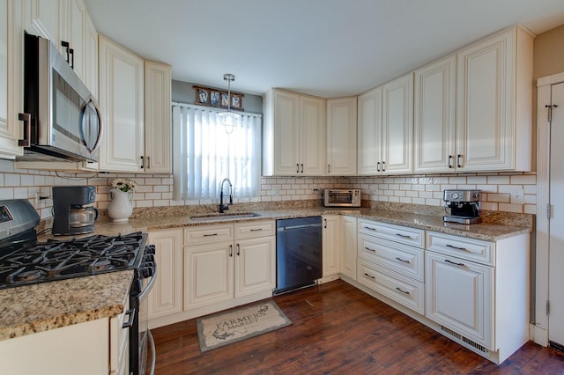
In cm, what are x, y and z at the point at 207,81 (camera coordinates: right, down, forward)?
(-84, -120, 279)

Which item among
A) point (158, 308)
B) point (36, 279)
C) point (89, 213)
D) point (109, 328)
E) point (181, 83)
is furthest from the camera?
point (181, 83)

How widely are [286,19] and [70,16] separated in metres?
1.29

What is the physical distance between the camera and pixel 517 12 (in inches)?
66.0

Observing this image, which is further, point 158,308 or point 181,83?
point 181,83

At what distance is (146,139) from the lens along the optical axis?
2.33 metres

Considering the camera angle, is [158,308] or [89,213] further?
[158,308]

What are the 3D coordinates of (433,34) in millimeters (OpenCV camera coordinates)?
(1177, -1191, 1921)

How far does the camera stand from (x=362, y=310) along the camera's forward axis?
246 cm

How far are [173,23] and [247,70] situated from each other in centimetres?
87

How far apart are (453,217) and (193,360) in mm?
2406

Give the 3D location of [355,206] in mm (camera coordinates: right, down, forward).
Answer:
(1011, 260, 3389)

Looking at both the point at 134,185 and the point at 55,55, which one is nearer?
the point at 55,55

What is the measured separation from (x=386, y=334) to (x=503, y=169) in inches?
63.5

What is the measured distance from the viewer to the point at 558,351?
72.1 inches

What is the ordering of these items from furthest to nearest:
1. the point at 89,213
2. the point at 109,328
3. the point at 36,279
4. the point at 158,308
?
the point at 158,308 > the point at 89,213 > the point at 36,279 > the point at 109,328

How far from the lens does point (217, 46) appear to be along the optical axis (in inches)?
81.8

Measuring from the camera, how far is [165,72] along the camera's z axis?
240 cm

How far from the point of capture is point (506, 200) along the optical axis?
210 centimetres

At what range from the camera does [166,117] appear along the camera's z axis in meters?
2.42

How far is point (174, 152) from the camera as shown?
2.74 meters

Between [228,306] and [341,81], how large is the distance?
2.73 meters

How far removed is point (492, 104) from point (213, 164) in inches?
106
